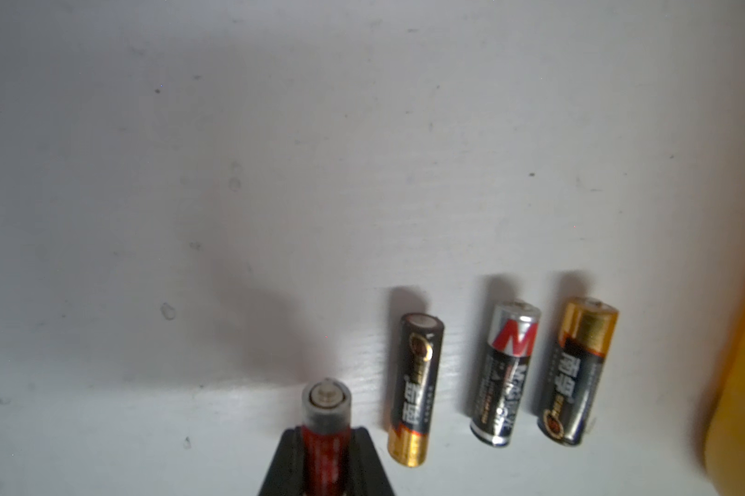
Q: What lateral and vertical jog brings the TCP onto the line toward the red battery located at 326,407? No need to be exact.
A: 0 mm to the left and 21 mm up
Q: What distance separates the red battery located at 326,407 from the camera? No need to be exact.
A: 80 mm
